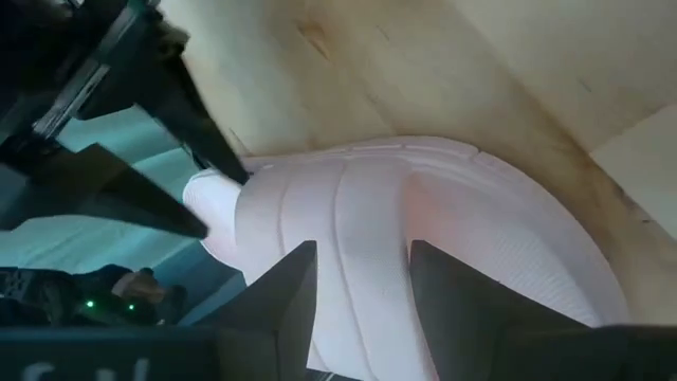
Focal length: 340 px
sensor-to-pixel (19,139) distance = 138 millimeters
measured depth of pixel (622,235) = 101 millimeters
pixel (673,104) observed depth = 81 millimeters
